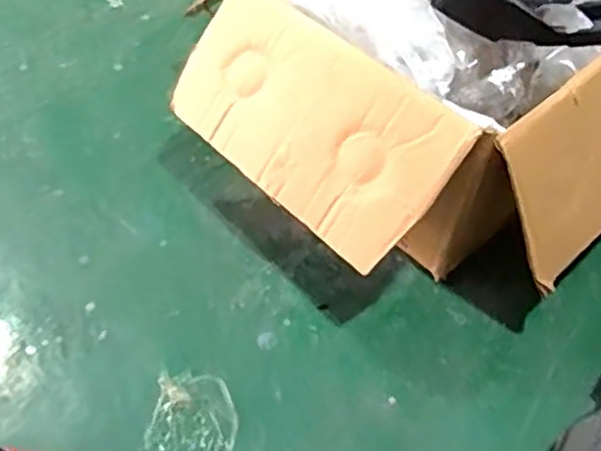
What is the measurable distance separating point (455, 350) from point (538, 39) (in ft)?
1.485

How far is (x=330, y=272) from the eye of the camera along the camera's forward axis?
1.034 m

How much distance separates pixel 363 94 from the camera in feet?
2.925

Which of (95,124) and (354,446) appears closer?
(354,446)

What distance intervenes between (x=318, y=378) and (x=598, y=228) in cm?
43.6

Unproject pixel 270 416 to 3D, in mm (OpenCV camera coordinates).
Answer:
(-34, 224, 882)

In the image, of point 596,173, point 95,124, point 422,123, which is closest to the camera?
point 422,123

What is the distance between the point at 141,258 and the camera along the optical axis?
1035mm

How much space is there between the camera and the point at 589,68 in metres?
0.920

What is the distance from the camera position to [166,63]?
51.05 inches

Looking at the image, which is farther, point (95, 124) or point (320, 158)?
point (95, 124)

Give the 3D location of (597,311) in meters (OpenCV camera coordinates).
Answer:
(0.426, 0.123, 1.005)

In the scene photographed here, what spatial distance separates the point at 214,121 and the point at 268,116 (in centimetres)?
8.6

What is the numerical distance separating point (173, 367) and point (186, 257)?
0.567 ft

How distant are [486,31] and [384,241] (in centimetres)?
38.1

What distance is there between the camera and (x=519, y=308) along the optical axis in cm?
99.0

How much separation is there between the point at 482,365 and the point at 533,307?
0.454ft

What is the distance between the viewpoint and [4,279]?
0.999 meters

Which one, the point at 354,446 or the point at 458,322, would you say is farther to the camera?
the point at 458,322

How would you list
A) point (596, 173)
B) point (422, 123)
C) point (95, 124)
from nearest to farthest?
point (422, 123)
point (596, 173)
point (95, 124)

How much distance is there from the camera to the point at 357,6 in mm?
1006

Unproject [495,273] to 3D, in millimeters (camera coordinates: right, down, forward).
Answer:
(280, 68, 1009)

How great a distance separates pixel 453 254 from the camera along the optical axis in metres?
1.025
